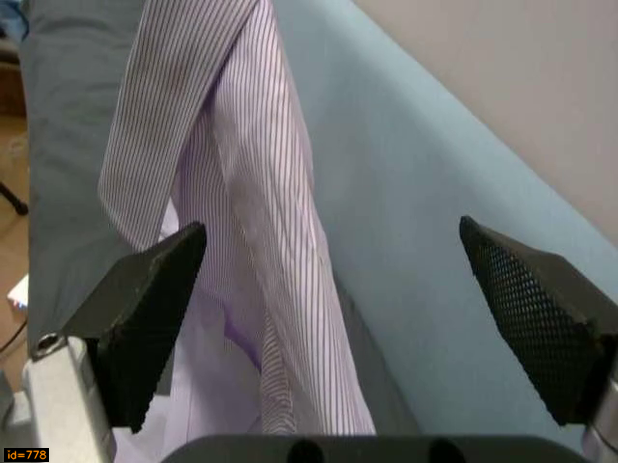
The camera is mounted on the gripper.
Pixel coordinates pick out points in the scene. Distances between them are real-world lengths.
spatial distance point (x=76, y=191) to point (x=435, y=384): 77.2 centimetres
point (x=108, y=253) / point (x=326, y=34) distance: 61.0 centimetres
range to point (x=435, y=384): 60.0 centimetres
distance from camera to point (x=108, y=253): 57.5 centimetres
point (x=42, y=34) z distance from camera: 85.8 centimetres
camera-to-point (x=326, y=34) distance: 77.3 centimetres
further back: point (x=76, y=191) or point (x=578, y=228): Point (x=76, y=191)
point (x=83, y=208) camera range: 61.2 centimetres
